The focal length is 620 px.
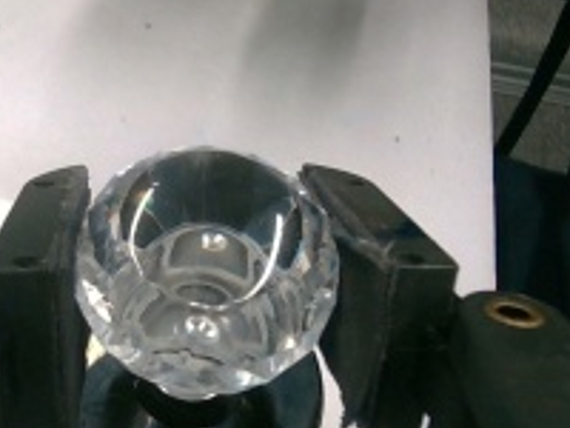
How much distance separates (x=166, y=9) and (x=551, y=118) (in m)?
1.142

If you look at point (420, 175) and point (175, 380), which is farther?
point (420, 175)

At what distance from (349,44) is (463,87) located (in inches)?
1.76

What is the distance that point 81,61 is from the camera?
0.225m

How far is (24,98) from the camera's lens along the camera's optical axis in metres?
0.210

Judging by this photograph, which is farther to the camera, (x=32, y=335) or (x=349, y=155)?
(x=349, y=155)

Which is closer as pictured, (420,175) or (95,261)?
(95,261)

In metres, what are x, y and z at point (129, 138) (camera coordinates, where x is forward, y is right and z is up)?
(0.207, -0.053, 0.026)

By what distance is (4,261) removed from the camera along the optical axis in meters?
0.076

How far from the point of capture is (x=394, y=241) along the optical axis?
0.089 metres

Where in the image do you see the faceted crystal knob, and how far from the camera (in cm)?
[209, 269], 9.4 cm

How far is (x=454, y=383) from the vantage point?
0.266 ft

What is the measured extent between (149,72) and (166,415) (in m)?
0.152

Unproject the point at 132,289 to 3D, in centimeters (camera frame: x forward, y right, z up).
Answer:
(8.9, -2.3, -1.1)

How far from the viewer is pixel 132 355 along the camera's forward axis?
0.283 feet

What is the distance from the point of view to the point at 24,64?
0.720 ft

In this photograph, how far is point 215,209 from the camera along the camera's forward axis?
0.326ft

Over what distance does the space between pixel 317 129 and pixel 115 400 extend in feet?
0.451
